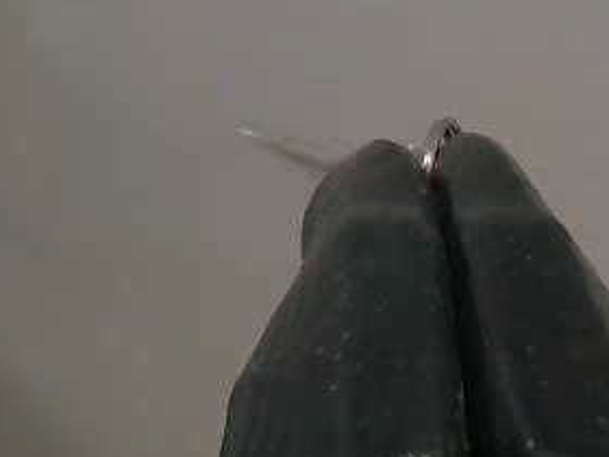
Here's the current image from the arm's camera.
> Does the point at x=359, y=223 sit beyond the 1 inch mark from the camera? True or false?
True
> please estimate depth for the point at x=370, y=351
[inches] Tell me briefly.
I'd say 2.5 inches.
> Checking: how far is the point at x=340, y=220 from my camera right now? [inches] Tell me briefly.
3.0 inches, roughly.
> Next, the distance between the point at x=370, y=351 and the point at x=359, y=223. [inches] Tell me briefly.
Somewhere around 0.6 inches.
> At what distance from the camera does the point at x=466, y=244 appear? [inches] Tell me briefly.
Close to 2.9 inches.
